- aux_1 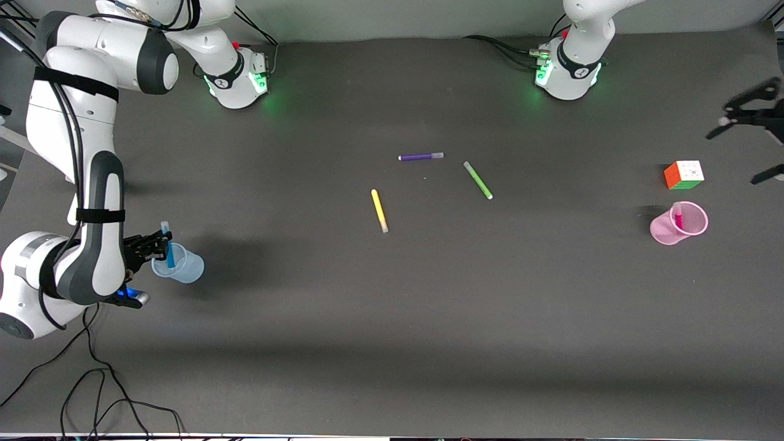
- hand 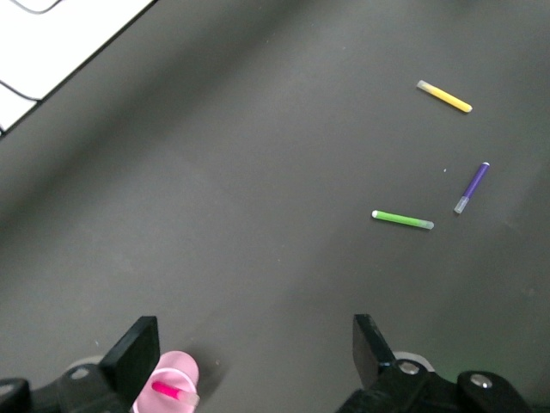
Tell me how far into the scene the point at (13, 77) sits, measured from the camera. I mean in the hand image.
roughly 60.3 centimetres
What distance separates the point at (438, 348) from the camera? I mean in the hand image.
roughly 66.3 centimetres
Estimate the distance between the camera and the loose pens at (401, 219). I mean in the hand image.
roughly 67.1 centimetres
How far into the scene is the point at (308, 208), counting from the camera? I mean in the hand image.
roughly 65.6 centimetres
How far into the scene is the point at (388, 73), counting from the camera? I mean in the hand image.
roughly 71.5 centimetres
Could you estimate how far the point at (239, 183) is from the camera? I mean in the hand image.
roughly 64.1 centimetres
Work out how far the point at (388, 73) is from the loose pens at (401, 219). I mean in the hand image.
roughly 31.8 centimetres
